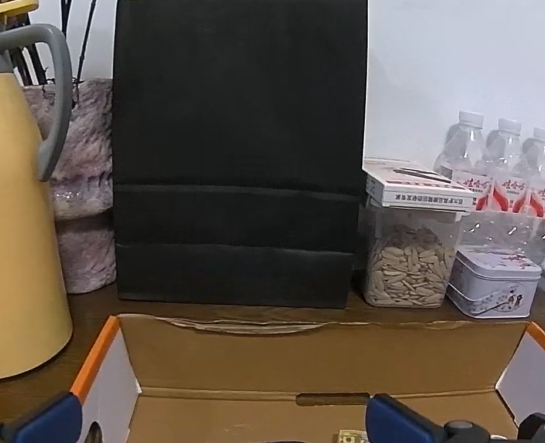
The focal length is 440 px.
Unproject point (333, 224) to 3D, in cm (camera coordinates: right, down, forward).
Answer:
(6.3, 0.2, 44.5)

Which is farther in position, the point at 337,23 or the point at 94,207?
the point at 94,207

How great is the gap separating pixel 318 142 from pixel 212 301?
0.201 metres

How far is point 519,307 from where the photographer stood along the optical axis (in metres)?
0.465

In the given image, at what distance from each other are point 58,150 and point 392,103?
0.397m

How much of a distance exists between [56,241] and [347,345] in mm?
262

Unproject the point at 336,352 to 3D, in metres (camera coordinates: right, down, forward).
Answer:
(0.048, 0.093, 0.304)

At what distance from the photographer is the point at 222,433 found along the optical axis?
0.273 metres

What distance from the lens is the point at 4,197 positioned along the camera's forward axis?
28.5 centimetres

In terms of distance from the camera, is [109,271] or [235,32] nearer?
[235,32]

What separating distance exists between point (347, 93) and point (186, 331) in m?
0.269

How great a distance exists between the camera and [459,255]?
0.494m

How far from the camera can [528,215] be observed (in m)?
0.521

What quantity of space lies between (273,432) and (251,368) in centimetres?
5.0

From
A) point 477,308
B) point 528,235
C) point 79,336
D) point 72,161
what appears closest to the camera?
point 79,336

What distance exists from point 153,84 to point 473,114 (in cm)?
38.1

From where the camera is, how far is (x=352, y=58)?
1.309 feet

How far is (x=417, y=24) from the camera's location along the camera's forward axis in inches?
19.66

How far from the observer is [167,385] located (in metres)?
0.303

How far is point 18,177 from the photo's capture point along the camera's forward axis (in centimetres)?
29.4

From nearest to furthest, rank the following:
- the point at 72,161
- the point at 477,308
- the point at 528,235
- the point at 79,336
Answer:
the point at 79,336
the point at 72,161
the point at 477,308
the point at 528,235

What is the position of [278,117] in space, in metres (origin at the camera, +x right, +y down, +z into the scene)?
(0.007, -0.102, 0.420)
